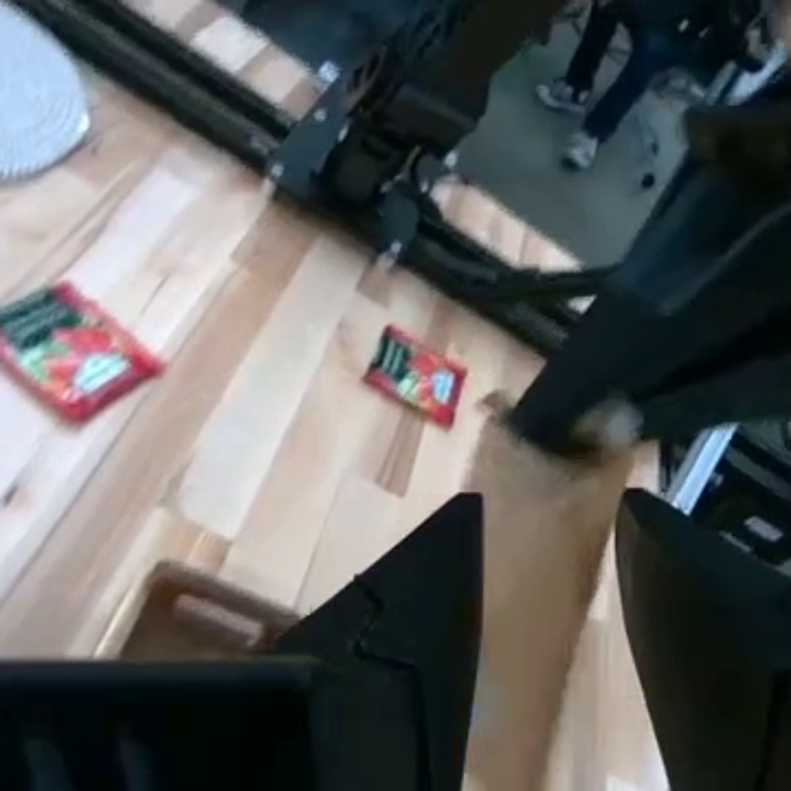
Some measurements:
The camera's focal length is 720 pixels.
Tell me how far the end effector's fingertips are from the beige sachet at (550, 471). ~1.3 inches.
